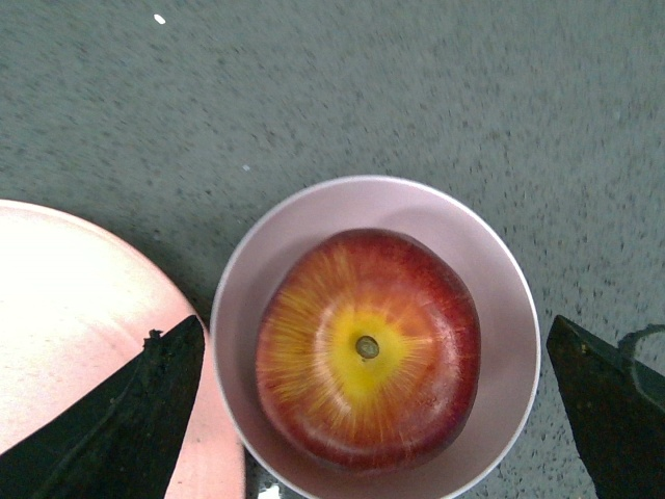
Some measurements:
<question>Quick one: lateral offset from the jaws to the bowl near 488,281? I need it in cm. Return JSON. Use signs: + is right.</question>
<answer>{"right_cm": 5.1}</answer>
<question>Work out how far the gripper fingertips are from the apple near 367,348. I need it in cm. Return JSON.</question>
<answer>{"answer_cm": 2.1}</answer>
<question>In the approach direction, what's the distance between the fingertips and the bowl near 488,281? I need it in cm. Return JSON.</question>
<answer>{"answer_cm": 5.6}</answer>
